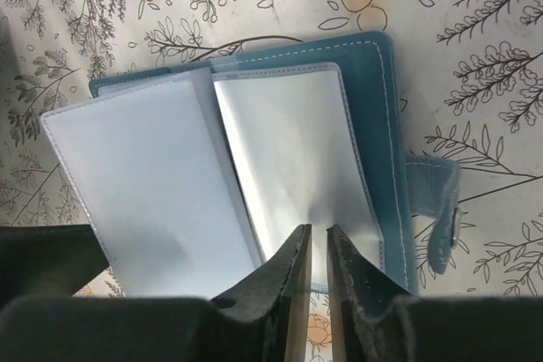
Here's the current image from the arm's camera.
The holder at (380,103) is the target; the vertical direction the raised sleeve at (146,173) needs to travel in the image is up.
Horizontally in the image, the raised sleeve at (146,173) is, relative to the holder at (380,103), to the left.
